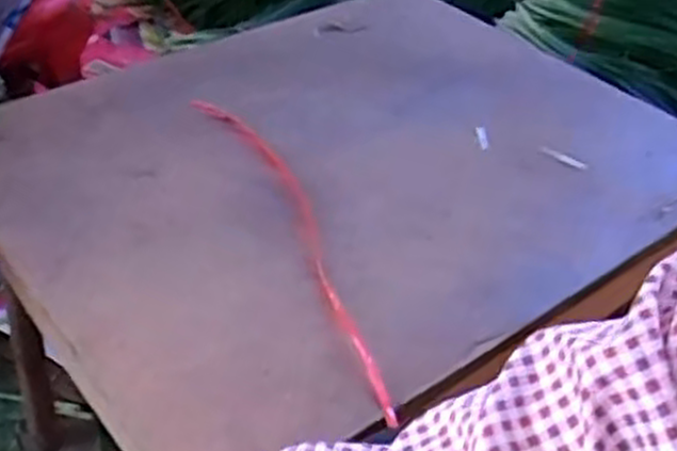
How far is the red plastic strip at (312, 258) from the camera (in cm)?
64.3
